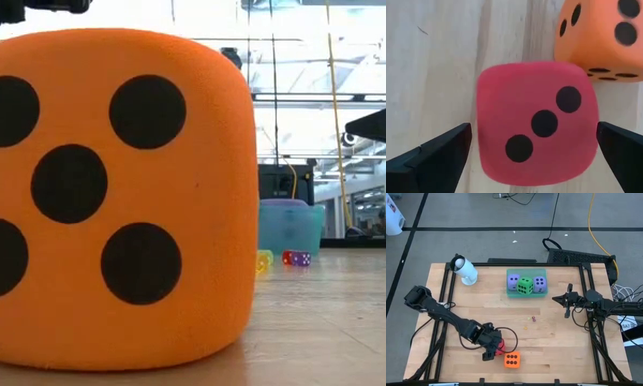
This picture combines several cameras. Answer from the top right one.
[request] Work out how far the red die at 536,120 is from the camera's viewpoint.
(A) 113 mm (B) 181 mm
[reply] (A)
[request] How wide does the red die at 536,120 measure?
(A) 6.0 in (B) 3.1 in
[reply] (B)
